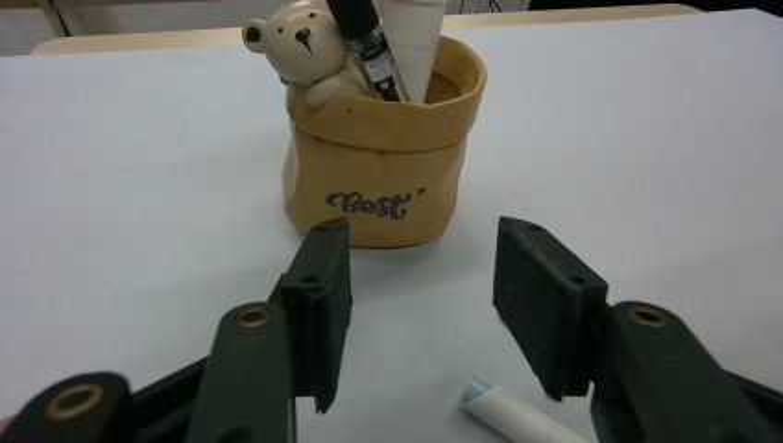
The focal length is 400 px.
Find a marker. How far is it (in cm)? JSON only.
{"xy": [368, 43], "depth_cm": 12.0}
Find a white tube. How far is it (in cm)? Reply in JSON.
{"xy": [517, 419], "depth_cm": 13.6}
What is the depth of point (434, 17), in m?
0.15
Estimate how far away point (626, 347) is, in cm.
6.4
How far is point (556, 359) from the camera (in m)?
0.08
